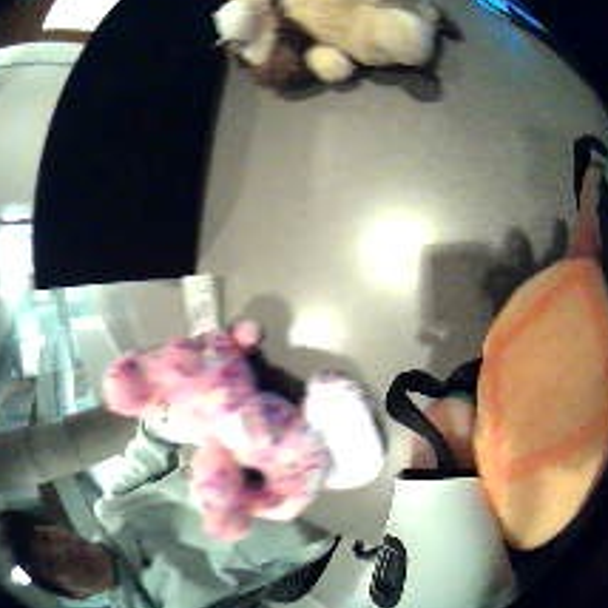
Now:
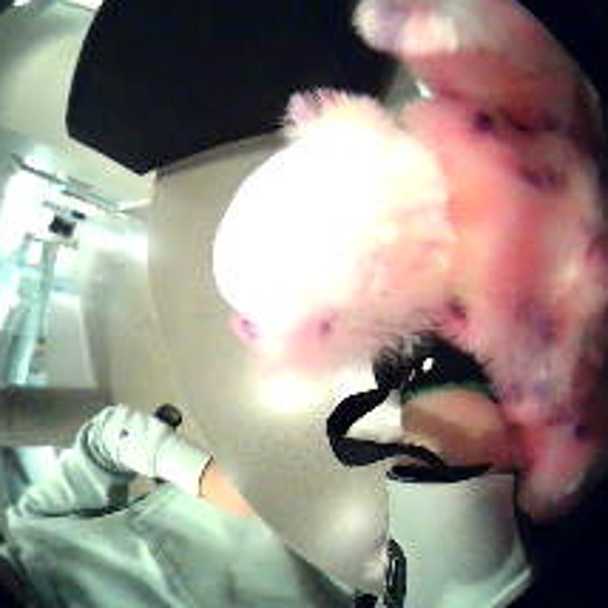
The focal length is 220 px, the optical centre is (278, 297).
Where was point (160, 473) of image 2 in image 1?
[194, 441]
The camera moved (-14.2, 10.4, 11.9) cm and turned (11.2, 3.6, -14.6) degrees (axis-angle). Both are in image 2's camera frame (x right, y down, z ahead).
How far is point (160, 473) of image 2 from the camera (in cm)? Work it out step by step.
Same point in image 1: (194, 441)
Lens distortion: too large to triangulate
Depth ≈ 20.5 cm
